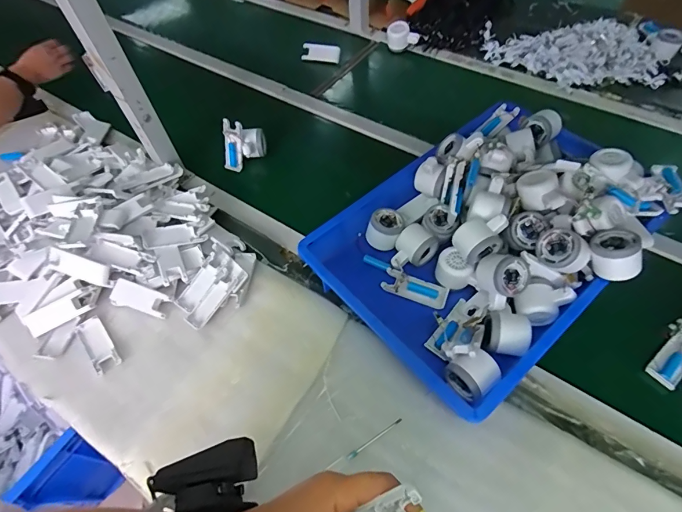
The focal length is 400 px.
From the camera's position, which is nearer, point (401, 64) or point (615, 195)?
point (615, 195)

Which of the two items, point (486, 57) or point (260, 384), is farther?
point (486, 57)

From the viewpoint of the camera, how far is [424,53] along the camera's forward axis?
105.3 centimetres

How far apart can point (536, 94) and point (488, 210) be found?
51.5 cm

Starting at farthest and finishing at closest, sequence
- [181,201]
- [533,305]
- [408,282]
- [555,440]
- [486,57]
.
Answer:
[486,57] → [181,201] → [408,282] → [533,305] → [555,440]

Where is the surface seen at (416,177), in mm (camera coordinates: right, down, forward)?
(135, -140, 713)

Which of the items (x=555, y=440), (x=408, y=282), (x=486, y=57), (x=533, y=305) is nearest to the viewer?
(x=555, y=440)

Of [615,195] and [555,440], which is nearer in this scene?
[555,440]

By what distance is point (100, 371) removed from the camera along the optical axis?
0.602 metres

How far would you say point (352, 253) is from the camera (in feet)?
2.258

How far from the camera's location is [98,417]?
57.4 cm

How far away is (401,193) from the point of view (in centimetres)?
72.0

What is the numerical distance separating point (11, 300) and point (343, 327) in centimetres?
55.8

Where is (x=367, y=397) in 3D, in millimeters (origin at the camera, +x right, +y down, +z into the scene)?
(38, 202, 570)

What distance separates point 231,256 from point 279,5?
3.199ft

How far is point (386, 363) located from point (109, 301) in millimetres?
463

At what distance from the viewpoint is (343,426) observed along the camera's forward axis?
1.806 ft

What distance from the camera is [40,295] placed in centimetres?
65.9

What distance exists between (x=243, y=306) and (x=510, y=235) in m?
0.436

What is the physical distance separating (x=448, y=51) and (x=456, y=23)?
12.6 cm

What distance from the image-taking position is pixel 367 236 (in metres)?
0.693

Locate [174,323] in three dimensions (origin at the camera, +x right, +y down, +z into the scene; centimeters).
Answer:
(-26.9, 10.8, 64.4)

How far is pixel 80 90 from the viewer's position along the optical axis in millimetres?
1004
